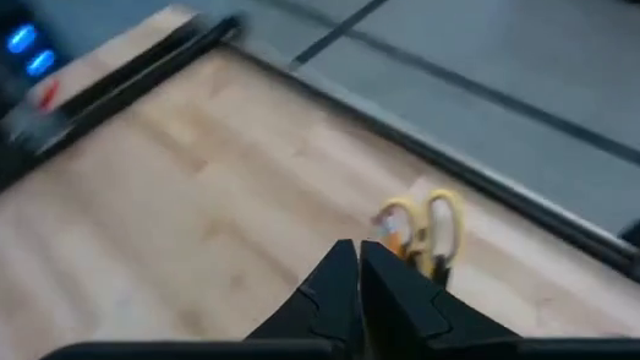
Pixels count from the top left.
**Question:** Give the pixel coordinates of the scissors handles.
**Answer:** x=427, y=224

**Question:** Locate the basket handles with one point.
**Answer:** I can't see the basket handles here.

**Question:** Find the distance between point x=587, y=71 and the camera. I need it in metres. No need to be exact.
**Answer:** about 1.9 meters

